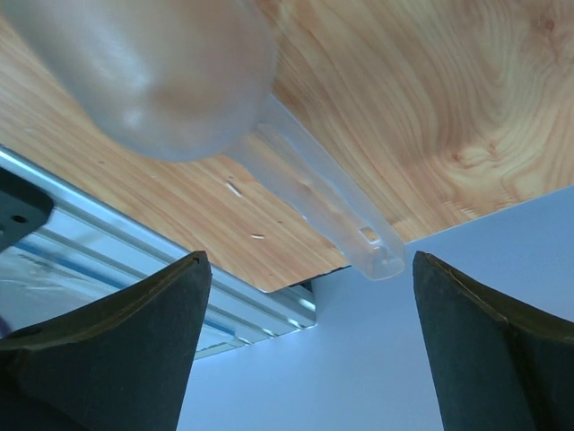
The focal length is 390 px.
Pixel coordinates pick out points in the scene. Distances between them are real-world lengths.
measured distance pixel column 89, row 365 to pixel column 139, row 303 = 2.2 cm
pixel column 52, row 393 depth value = 6.4 cm
3D dist pixel column 8, row 202 to pixel column 250, row 299 = 16.5 cm
proximity winner pixel column 384, row 368 vs pixel column 139, row 303 = pixel column 139, row 303
depth at pixel column 427, row 225 = 22.2 cm
pixel column 89, row 365 depth from viewpoint = 7.3 cm
pixel column 8, row 202 vs pixel column 250, row 299 nearer camera = pixel column 8, row 202
